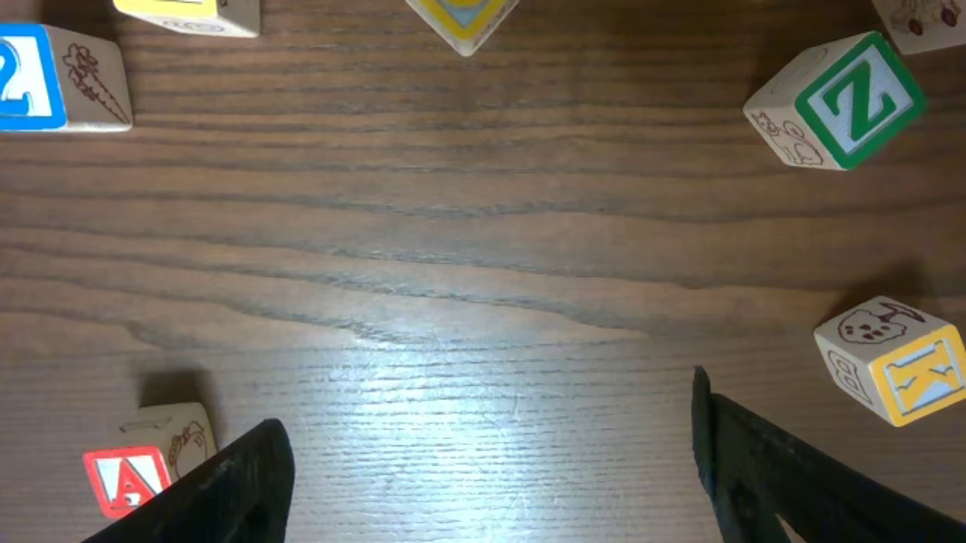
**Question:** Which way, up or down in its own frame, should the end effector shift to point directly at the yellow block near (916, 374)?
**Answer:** down

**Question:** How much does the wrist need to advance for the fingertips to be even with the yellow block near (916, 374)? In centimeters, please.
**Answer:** 6.7

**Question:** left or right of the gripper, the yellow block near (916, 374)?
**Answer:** right

